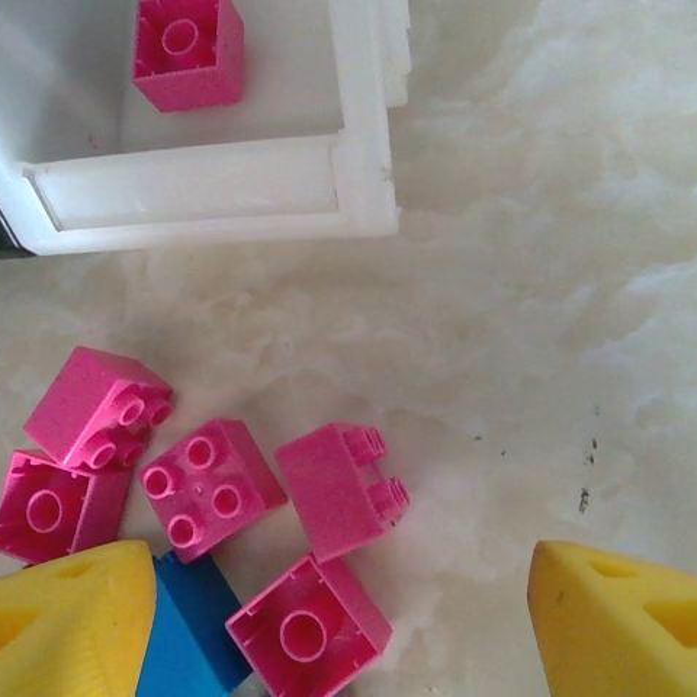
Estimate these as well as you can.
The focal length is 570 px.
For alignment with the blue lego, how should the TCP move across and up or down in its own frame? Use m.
0.04 metres to the left, 0.06 metres down
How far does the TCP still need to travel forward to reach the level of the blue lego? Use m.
0.03 metres
